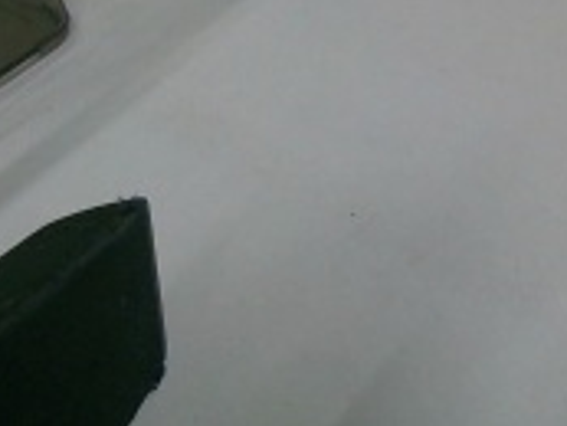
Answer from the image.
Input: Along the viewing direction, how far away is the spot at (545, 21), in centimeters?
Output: Maybe 19 cm.
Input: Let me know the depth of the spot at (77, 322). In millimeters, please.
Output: Roughly 75 mm from the viewpoint.
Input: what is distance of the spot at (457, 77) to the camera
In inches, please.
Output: Roughly 7 in from the viewpoint.
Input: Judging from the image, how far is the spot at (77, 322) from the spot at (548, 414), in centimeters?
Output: The distance is about 9 cm.
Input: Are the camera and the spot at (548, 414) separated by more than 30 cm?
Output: No.
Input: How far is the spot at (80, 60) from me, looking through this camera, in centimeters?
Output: Its depth is about 20 cm.
